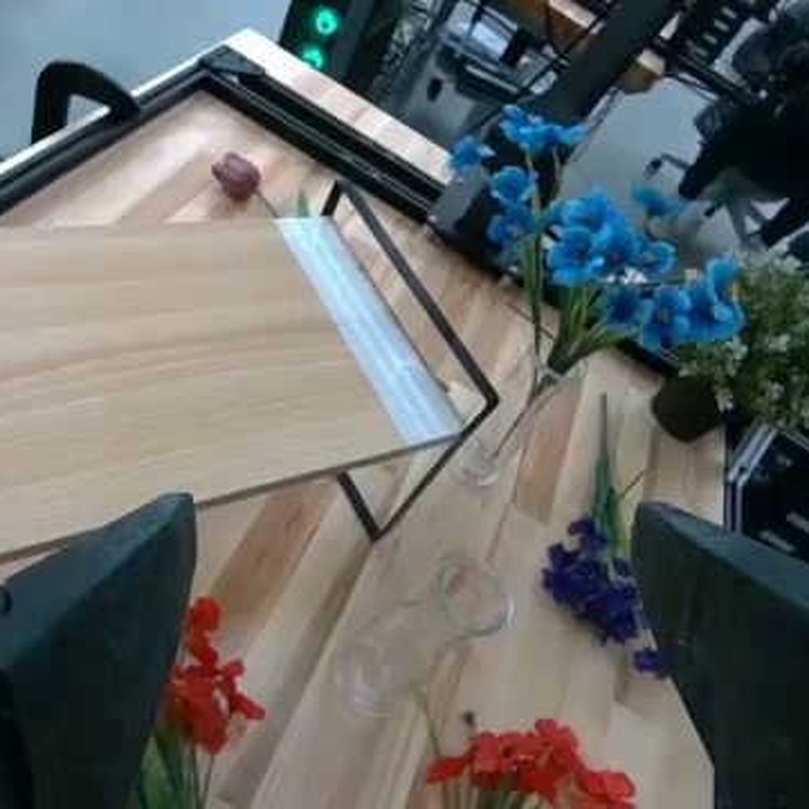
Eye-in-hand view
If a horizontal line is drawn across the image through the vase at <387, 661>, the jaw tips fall above it.
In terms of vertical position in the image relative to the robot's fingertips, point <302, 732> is further down.
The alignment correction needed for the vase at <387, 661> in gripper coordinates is 0.7cm right and 26.7cm down.
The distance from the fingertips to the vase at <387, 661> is 40.3cm.
